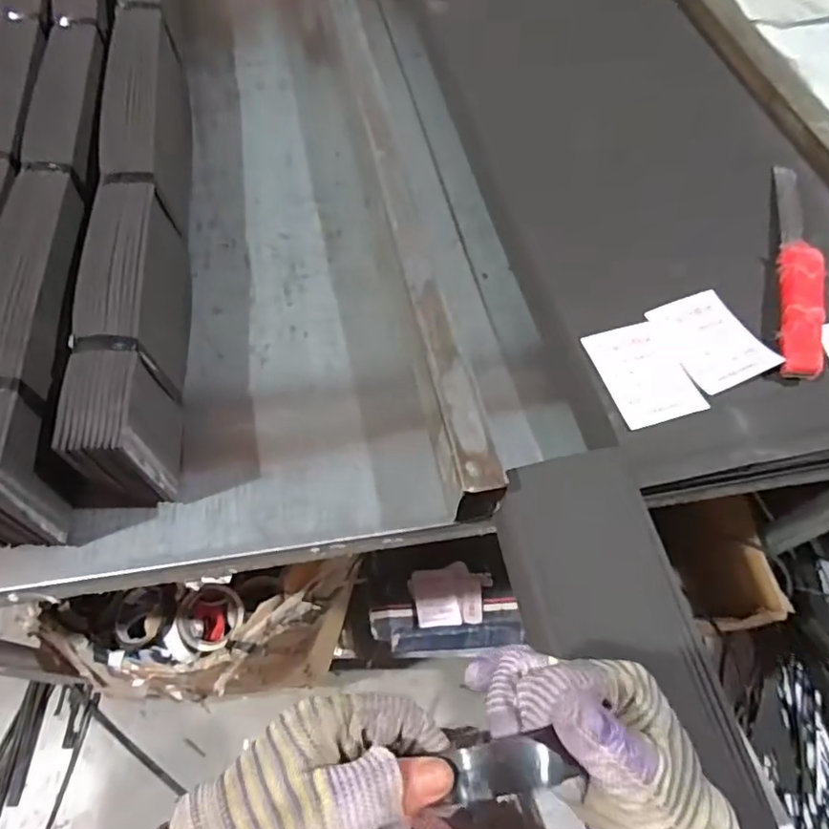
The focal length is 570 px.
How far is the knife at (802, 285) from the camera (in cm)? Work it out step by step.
Opposite edges: (794, 171), (801, 380)
Physical size across the view ≈ 21.0 cm
Size in the image = sqrt((801 - 794)^2 + (380 - 171)^2) = 209 px
Distance = focal length * physical size / size in the image = 570 * 21.0 / 209 = 57.3 cm
